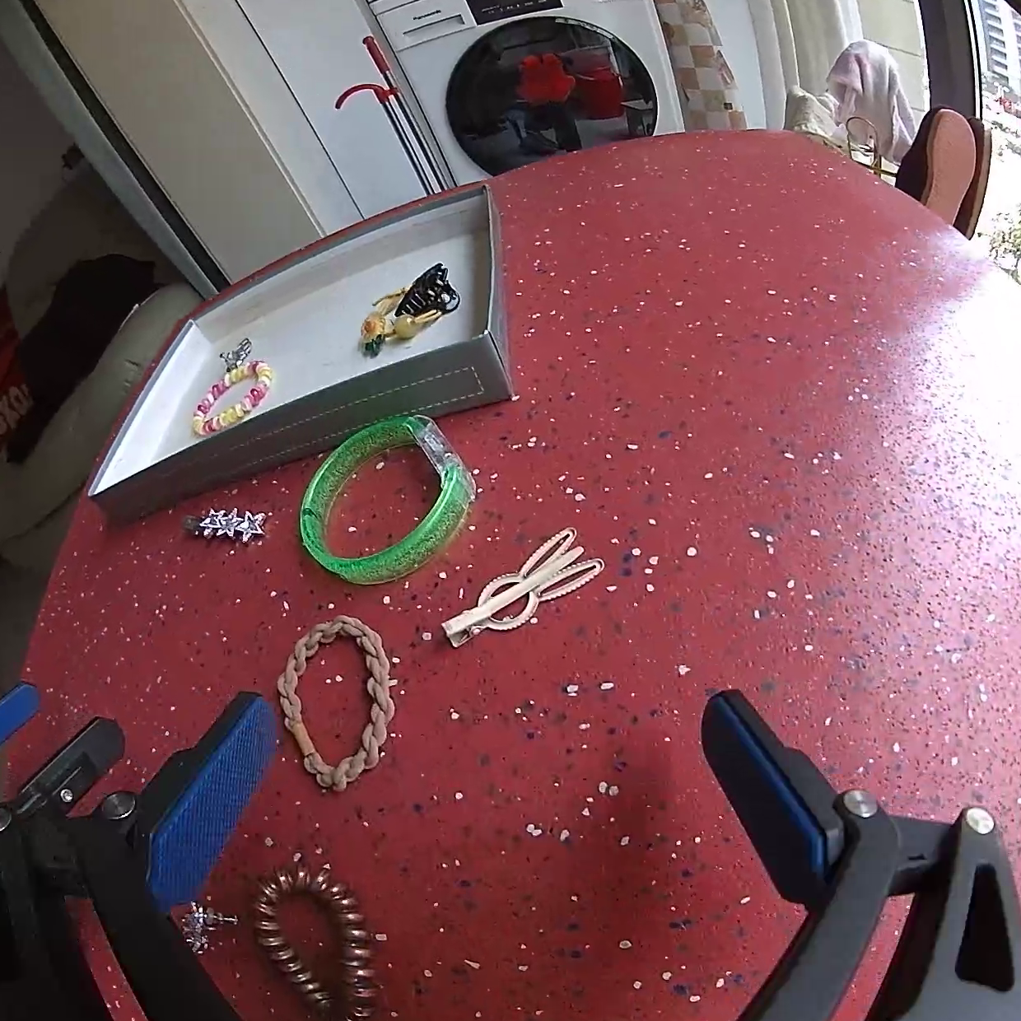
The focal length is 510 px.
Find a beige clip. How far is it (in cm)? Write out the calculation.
Position in the image: (552, 571)
Edges: (449, 639), (583, 550)
Span in the image = sqrt((583 - 449)**2 + (639 - 550)**2) = 161 px
Actual span ~ 5.3 cm
Distance from the camera = focal length * actual span / span in the image = 510 * 5.3 / 161 = 16.8 cm
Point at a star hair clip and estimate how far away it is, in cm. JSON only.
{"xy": [219, 523], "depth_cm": 23.0}
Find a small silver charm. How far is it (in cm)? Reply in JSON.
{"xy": [201, 917], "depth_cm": 13.5}
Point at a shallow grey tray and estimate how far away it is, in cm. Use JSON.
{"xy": [301, 311], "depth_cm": 34.2}
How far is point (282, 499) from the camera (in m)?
0.234
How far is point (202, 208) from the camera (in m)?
0.751
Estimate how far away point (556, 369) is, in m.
0.216
